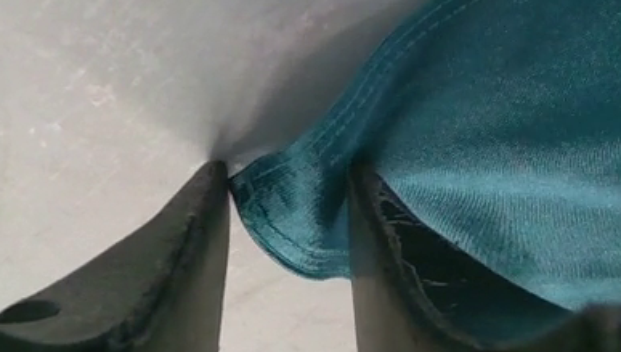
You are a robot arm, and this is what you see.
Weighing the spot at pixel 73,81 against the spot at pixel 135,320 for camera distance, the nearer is the spot at pixel 135,320.
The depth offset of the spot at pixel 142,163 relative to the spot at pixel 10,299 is -44 mm.
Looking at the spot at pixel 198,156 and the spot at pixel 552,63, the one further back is the spot at pixel 198,156.
